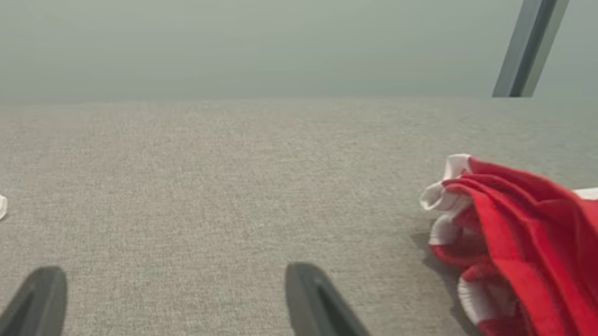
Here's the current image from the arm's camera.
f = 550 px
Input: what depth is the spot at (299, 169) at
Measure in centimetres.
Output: around 35.6 centimetres
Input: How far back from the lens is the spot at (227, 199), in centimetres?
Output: around 31.3 centimetres
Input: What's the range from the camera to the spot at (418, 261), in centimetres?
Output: around 28.4 centimetres
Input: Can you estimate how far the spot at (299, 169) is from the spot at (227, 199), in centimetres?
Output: around 6.1 centimetres
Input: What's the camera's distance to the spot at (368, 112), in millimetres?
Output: around 472 millimetres
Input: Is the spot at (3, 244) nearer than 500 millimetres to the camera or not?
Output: yep
